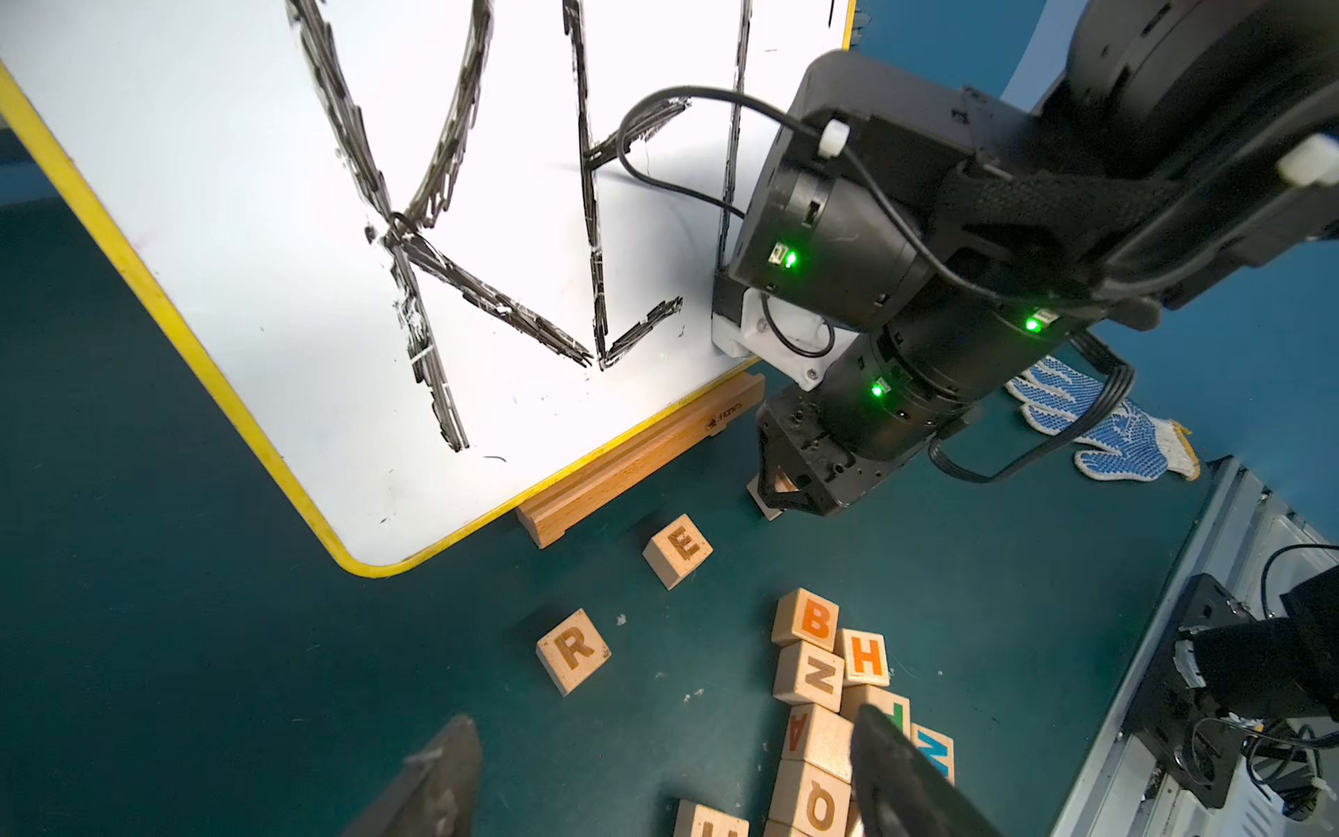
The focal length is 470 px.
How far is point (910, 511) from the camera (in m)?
0.38
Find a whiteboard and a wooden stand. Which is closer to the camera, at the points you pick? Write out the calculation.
Whiteboard: pixel (169, 91), depth ≈ 12.0 cm
Wooden stand: pixel (569, 501), depth ≈ 26.1 cm
Comparison: 12.0 < 26.1
Answer: whiteboard
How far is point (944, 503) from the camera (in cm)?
39.4
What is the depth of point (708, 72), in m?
0.21
